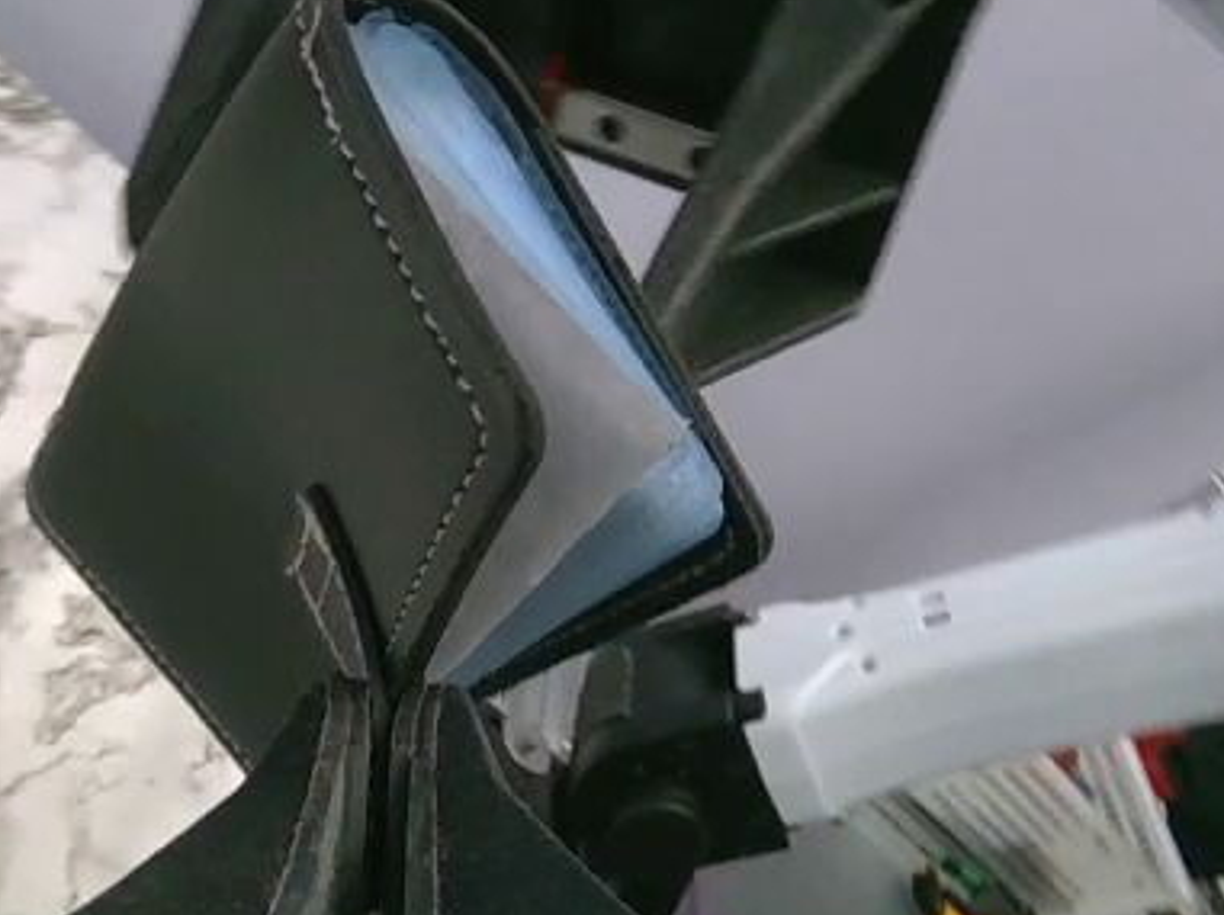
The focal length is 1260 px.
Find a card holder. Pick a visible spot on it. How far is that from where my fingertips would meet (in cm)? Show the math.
Where the fingertips would meet: at (390, 714), depth ≈ 14.9 cm
Card holder: at (383, 435), depth ≈ 14.4 cm
Forward = object depth - fingertip depth = 14.4 - 14.9 = -0.5 cm
Right of the fingertips ≈ -0.1 cm
Down from the fingertips ≈ -3.2 cm
Straight-line distance = √(forward² + right² + down²) = √((-0.5)² + (-0.1)² + (-3.2)²) = 3.2 cm
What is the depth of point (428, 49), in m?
0.151
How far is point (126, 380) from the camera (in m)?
0.173
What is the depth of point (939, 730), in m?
0.394
